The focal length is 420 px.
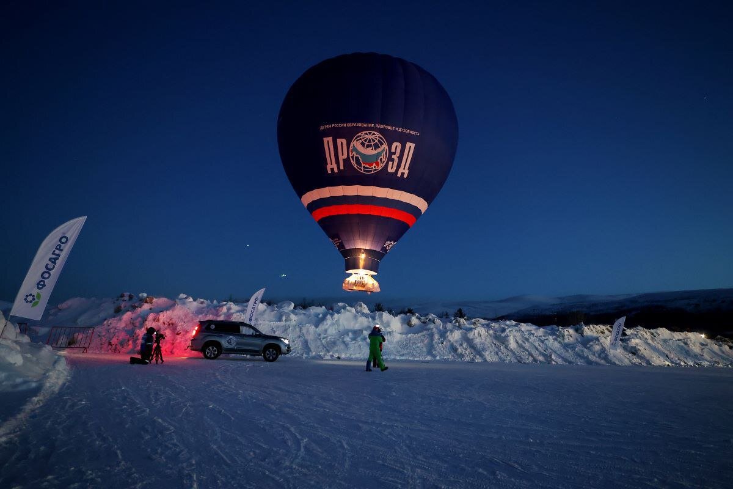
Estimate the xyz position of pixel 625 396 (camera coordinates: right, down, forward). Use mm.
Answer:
(5737, 3366, 9297)

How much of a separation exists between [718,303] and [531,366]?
82.1 metres

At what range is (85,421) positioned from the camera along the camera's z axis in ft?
17.9

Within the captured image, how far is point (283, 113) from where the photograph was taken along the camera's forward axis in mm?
24562

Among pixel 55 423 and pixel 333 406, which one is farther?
pixel 333 406

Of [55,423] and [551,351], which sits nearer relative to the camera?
[55,423]

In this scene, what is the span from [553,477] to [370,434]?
217cm

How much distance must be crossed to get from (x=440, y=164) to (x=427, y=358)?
1087cm

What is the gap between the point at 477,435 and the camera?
17.3 ft

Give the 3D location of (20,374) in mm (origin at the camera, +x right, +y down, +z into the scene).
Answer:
(-6207, 2328, 7520)

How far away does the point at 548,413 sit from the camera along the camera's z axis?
6895 millimetres

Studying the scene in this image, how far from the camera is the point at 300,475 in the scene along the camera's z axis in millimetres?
3717

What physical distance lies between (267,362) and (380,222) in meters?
9.85

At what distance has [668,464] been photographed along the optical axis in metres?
4.24

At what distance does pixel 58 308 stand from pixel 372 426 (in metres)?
26.6

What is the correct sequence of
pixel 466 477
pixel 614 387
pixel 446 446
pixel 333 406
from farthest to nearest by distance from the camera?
pixel 614 387 → pixel 333 406 → pixel 446 446 → pixel 466 477

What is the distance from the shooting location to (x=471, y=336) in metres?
26.1

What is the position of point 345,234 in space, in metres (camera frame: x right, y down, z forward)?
(-1.18, -0.57, 23.52)

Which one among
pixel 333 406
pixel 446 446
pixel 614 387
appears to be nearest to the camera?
pixel 446 446

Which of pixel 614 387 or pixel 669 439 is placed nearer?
pixel 669 439

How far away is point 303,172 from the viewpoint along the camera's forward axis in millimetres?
23531

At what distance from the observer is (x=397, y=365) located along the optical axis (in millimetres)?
16938

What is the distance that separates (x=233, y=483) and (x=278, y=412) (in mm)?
2977
